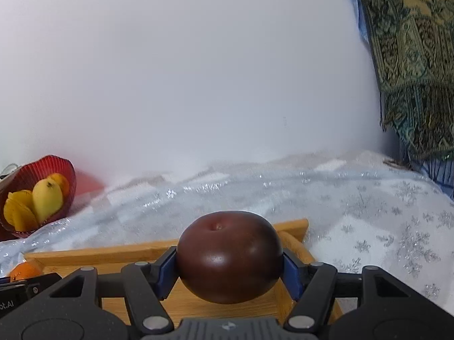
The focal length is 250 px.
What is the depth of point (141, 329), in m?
0.054
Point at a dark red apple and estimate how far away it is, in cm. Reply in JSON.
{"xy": [229, 254], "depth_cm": 11.3}
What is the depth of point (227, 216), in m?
0.133
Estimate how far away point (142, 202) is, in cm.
41.0
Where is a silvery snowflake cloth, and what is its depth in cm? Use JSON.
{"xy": [369, 212], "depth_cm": 26.9}
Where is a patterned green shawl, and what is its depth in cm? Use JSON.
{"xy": [438, 112], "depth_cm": 34.5}
